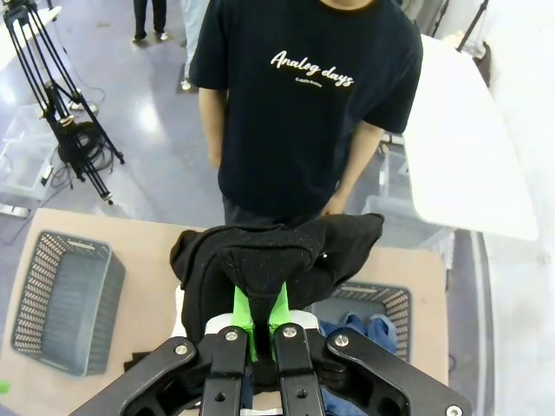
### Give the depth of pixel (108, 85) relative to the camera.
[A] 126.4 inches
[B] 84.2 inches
[B]

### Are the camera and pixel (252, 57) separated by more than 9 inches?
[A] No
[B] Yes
[B]

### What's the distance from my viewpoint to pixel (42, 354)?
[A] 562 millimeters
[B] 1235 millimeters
[A]

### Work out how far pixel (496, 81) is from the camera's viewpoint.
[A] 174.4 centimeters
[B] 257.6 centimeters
[A]

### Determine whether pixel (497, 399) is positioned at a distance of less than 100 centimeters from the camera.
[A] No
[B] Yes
[A]

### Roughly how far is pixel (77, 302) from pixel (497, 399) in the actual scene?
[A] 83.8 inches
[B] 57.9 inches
[A]

